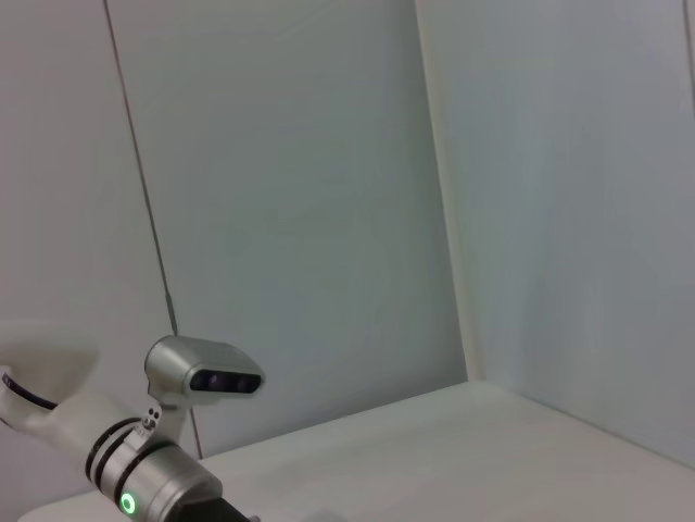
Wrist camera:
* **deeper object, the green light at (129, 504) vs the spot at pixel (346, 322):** The spot at pixel (346, 322)
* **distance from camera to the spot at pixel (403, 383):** 1013 millimeters
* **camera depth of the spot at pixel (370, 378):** 992 millimeters
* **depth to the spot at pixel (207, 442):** 914 millimeters
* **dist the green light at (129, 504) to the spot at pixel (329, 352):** 501 millimeters
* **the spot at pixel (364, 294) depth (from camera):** 966 millimeters
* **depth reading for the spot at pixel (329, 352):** 958 millimeters
